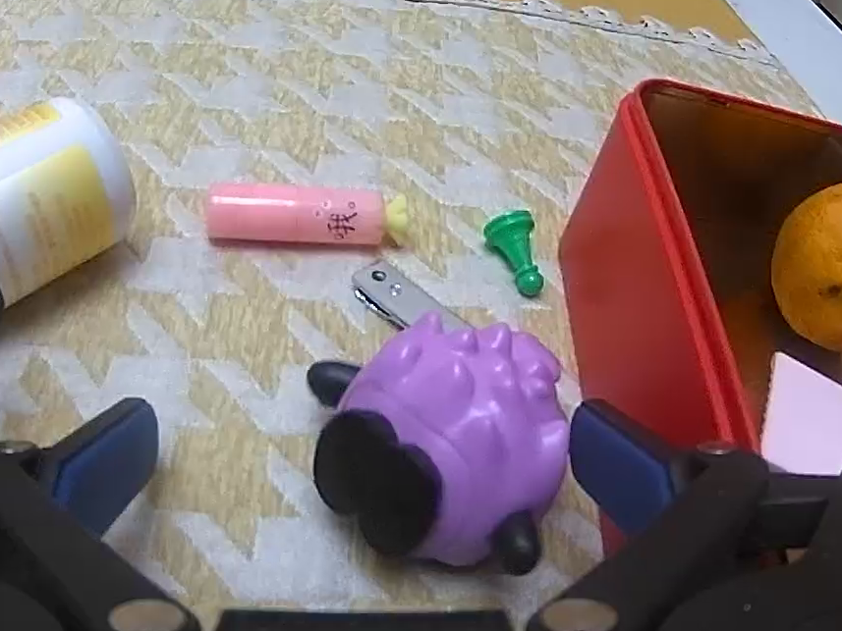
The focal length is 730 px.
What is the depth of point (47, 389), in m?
0.173
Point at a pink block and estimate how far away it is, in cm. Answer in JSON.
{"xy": [814, 424], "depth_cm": 17.5}
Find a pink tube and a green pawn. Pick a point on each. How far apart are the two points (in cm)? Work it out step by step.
Pink tube: pixel (299, 213), depth: about 21.2 cm
Green pawn: pixel (515, 247), depth: about 22.4 cm
Gap across the image: about 6.6 cm
Depth gap = 22.4 - 21.2 = 1.2 cm
Straight-line distance = sqrt(gap across the image^2 + depth gap^2) = sqrt(6.6^2 + 1.2^2) = 6.7 cm
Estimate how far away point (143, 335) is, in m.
0.190
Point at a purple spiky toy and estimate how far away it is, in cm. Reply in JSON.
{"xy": [451, 434], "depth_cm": 12.2}
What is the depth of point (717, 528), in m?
0.070
